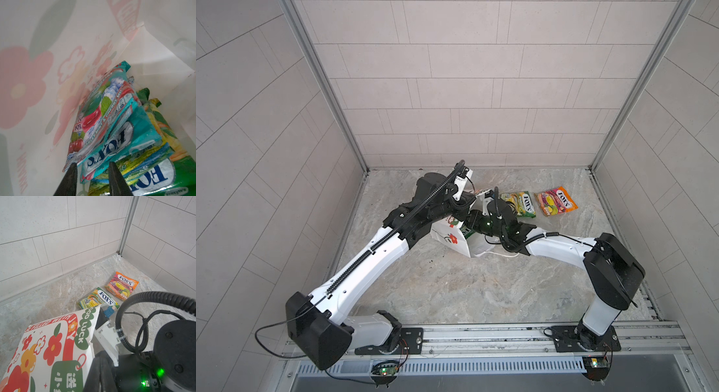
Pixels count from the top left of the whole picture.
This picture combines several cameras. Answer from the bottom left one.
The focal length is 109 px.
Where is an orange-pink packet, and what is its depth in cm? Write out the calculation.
Pixel: (122, 285)
Opposite edges: (112, 278), (131, 292)
Apparent span = sqrt((131 - 112)^2 + (292 - 278)^2) = 24 px
Real span ≈ 12.1 cm
Depth = focal length * real span / apparent span = 109 * 12.1 / 24 = 55.0 cm
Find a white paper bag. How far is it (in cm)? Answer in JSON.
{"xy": [51, 348], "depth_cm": 19.3}
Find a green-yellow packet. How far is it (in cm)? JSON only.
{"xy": [99, 299], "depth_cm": 49.2}
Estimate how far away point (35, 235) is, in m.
0.411
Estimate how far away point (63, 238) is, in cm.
48.9
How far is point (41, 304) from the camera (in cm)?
47.1
